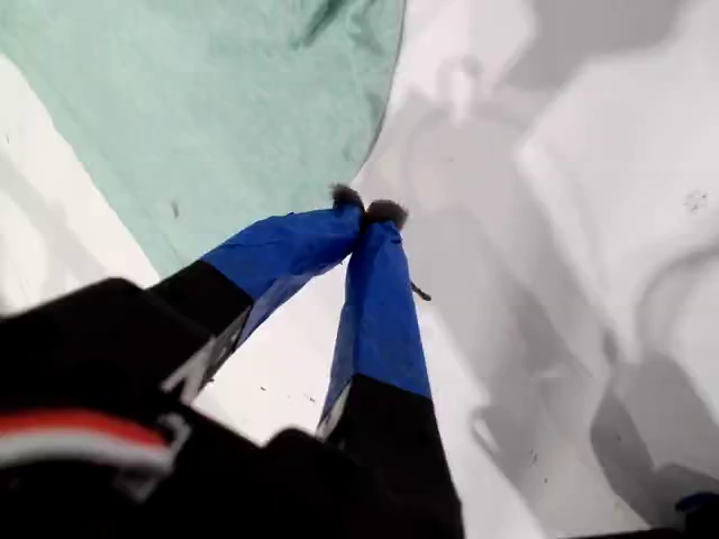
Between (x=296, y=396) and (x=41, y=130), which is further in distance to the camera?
(x=41, y=130)

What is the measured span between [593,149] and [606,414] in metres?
0.10

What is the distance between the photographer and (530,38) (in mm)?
205

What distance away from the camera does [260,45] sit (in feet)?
0.94

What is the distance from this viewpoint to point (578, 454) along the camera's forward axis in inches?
9.03

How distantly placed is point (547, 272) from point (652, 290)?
37mm

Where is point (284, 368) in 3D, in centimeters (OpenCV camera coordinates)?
(-4.4, 6.1, 34.1)

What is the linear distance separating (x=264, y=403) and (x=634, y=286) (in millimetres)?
243

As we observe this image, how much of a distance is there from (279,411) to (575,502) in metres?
0.19

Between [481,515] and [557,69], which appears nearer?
[557,69]

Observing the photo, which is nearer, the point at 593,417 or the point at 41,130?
the point at 593,417

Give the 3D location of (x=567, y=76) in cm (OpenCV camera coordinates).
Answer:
(7.7, -7.0, 20.1)

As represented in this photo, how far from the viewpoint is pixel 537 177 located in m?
0.22

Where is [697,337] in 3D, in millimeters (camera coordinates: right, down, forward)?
(119, 24, 193)

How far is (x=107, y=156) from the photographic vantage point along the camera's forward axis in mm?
400

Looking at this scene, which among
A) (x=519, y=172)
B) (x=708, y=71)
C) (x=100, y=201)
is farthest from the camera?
(x=100, y=201)

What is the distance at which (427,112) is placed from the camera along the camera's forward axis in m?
0.24

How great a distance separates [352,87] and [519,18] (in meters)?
0.08

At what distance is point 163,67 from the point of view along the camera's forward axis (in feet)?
1.11

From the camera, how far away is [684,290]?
193mm

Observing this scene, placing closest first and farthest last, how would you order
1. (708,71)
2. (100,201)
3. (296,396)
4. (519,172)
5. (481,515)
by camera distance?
(708,71), (519,172), (481,515), (296,396), (100,201)

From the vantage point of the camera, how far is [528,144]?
21.5 centimetres

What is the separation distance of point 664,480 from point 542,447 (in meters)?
0.05
